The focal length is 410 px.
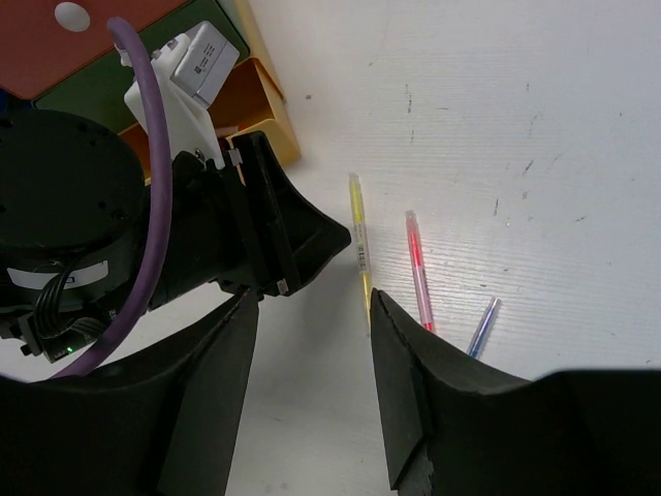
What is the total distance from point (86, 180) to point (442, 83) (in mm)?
348

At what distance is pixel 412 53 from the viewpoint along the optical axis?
408 millimetres

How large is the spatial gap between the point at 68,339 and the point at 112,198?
3.44 inches

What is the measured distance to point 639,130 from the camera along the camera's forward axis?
1.055 ft

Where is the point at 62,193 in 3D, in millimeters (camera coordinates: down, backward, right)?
(-19, -126, -85)

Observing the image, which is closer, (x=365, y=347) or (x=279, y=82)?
(x=365, y=347)

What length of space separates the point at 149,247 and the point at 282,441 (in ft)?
0.83

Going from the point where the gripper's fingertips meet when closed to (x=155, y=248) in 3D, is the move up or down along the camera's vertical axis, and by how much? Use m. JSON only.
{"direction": "up", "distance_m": 0.019}

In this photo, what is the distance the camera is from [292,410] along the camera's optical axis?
351 millimetres

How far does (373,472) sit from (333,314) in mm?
131

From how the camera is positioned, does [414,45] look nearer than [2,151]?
No

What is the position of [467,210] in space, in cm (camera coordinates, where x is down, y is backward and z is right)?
(-3.8, -34.9, 11.8)

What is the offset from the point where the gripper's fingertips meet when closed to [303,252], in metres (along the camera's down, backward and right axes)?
(-0.018, -0.122, -0.012)

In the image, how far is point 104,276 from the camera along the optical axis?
0.496 feet

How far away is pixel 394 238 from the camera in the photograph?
364 mm

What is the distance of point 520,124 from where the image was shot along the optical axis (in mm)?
354

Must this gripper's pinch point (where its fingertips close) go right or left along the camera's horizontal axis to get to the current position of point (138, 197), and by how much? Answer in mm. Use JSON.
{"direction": "left", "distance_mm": 59}

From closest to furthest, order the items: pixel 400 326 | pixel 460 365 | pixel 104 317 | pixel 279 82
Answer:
pixel 460 365, pixel 400 326, pixel 104 317, pixel 279 82

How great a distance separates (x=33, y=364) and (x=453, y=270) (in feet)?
1.56

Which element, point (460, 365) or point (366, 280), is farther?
point (366, 280)

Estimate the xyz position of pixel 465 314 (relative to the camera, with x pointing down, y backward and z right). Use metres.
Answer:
(0.049, -0.327, 0.109)

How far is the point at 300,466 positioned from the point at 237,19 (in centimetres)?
38.7

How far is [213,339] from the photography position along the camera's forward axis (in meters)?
0.10

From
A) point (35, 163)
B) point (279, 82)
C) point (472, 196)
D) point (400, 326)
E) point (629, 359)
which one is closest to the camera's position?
point (400, 326)

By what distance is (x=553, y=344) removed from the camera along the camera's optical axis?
30.1 centimetres

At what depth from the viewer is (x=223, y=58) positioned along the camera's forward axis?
0.712 ft

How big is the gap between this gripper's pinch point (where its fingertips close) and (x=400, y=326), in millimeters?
50
